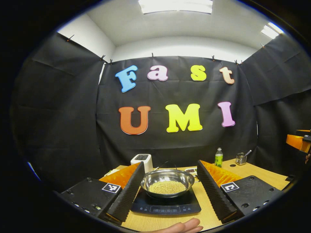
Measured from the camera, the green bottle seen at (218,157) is 55.9 cm away.
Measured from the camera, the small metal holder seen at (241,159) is 52.0 cm away.
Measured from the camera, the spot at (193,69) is 99.1 cm away.
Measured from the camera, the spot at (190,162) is 86.9 cm away.
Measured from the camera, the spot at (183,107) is 96.7 cm away.
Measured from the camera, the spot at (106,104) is 103.8 cm away.
